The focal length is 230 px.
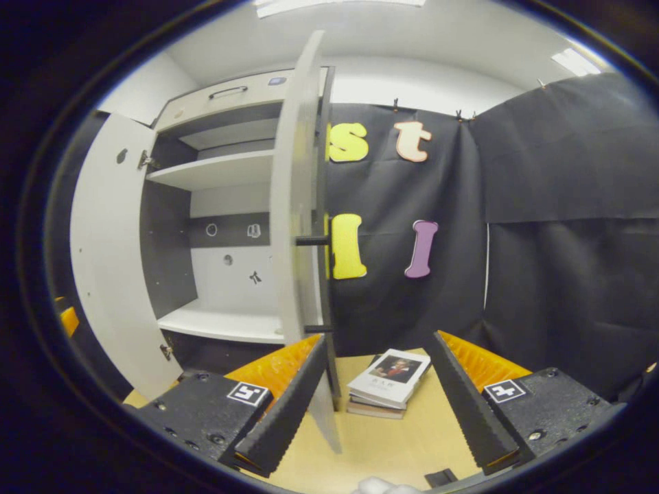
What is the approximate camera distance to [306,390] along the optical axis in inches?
3.65

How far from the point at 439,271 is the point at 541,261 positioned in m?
0.486

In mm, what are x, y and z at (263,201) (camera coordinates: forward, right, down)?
(693, -224, -169)

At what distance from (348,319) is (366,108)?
47.12 inches

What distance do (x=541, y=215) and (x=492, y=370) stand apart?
84.0cm

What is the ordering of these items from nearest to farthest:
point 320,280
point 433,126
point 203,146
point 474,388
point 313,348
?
1. point 474,388
2. point 313,348
3. point 320,280
4. point 203,146
5. point 433,126

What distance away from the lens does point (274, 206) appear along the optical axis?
15.8cm

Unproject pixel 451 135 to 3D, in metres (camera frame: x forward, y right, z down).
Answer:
(0.863, 0.589, -0.668)

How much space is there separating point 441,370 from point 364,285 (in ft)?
2.843

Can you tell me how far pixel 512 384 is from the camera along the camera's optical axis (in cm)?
4.8

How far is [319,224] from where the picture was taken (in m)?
0.402

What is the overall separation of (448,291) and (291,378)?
1033 millimetres

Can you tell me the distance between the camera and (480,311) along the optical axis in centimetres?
88.0

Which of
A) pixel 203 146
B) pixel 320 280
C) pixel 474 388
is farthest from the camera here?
pixel 203 146

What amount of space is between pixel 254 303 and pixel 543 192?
1.151 m

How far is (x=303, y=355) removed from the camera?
0.118m

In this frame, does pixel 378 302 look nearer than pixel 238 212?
No

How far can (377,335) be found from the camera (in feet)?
3.209

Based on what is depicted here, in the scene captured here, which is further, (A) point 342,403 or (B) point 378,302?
(B) point 378,302

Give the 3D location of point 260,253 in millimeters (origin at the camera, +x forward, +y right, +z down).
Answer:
(711, -233, 23)

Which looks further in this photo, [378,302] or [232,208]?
[378,302]

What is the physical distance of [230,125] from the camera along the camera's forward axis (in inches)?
19.90

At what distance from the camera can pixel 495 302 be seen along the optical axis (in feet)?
2.577
